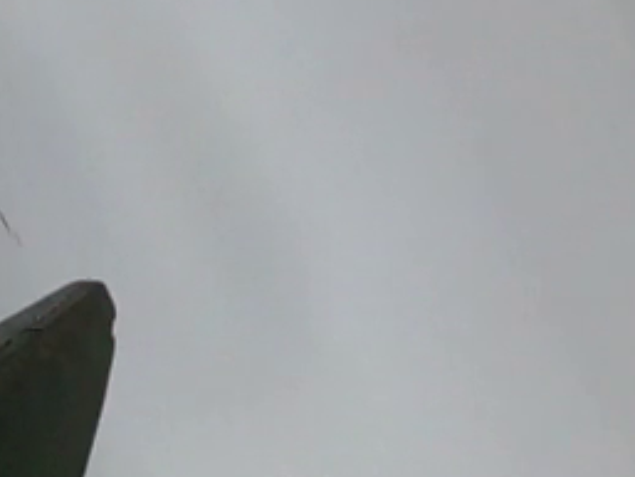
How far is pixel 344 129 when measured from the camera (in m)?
0.375

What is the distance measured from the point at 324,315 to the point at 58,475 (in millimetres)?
243

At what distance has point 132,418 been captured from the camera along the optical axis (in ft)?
1.181

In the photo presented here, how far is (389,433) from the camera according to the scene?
0.374 meters

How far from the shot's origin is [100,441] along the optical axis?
0.358 meters

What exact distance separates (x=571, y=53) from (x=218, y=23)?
0.475ft

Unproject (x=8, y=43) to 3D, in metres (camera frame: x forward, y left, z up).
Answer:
(0.358, 0.111, 0.072)

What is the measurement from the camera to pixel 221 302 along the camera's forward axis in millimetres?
366

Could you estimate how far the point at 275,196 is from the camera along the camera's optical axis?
14.55 inches

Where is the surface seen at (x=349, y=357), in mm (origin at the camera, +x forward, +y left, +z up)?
(372, -13, -44)

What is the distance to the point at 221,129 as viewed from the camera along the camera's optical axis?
36.7 centimetres

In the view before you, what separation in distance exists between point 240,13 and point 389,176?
0.085m

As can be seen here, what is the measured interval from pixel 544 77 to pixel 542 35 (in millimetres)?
18

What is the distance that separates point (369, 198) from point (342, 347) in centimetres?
5.8

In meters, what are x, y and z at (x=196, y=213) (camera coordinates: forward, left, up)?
(0.365, 0.044, 0.011)

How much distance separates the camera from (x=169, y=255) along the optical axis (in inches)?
14.30

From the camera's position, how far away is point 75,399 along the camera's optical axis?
0.137m

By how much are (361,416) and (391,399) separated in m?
0.013
